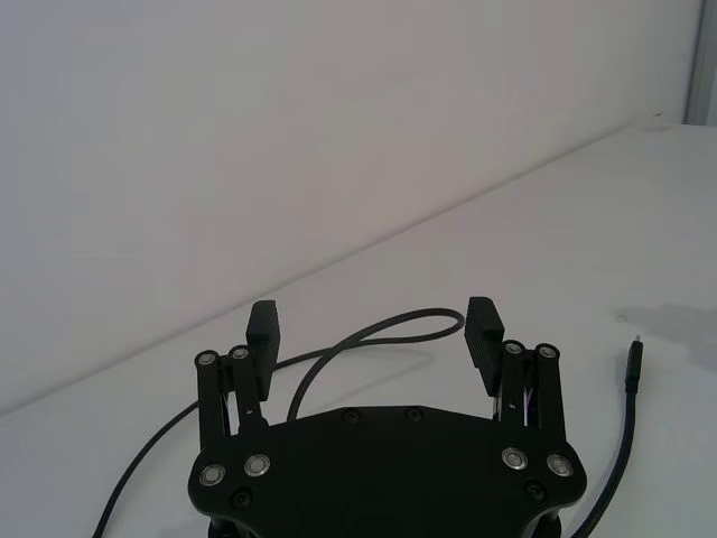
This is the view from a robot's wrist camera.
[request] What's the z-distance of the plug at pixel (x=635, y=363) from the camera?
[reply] 27.6 cm.
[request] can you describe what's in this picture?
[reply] a black two-fingered gripper is held open over a white surface with black cable on it, next to a plain white wall.
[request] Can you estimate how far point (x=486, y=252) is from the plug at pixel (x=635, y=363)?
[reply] 20.4 cm.
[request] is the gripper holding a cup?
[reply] no, there's no cup in view.
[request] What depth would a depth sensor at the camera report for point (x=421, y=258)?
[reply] 48.9 cm.
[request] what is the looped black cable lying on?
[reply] it's lying on a white surface.
